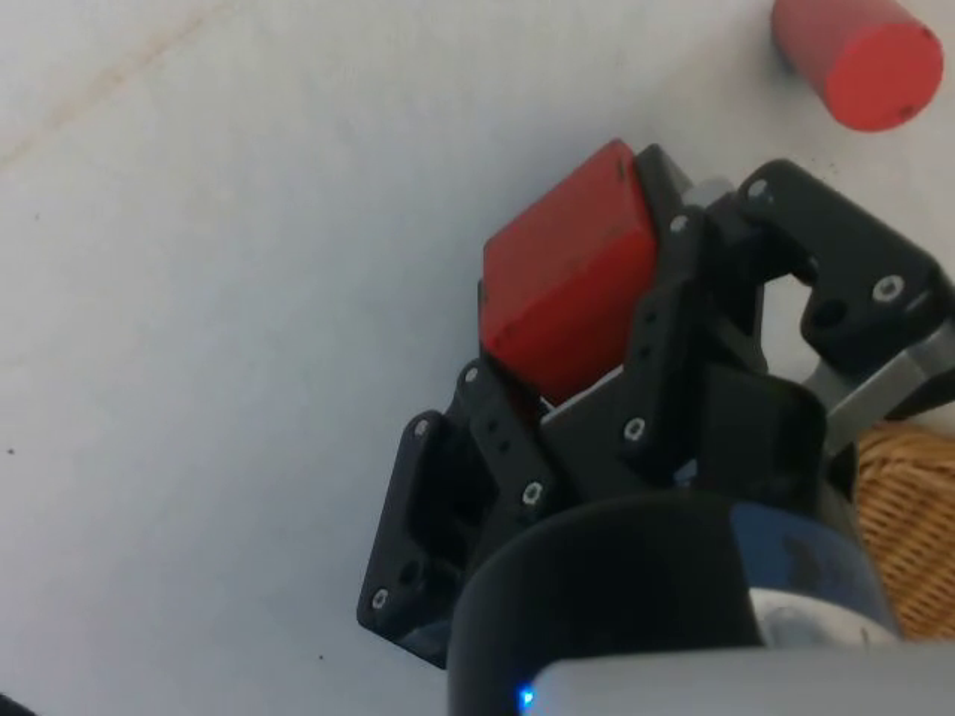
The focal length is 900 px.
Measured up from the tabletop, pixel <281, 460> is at 0.000 metres.
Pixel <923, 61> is 0.060 metres above the tabletop.
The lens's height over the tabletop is 0.284 metres.
